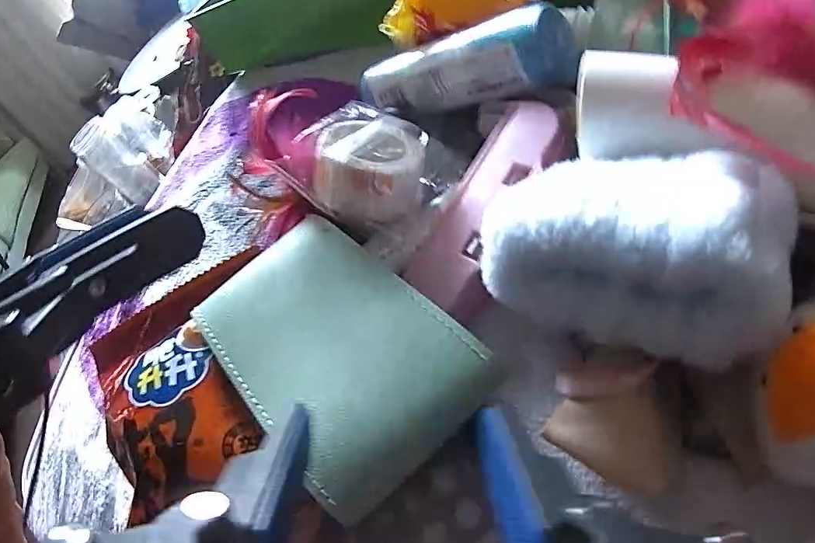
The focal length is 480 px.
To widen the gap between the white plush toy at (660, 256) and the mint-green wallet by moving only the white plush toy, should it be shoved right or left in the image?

right

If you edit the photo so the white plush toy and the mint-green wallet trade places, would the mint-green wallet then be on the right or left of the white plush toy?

right

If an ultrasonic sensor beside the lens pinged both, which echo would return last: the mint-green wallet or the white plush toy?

the mint-green wallet

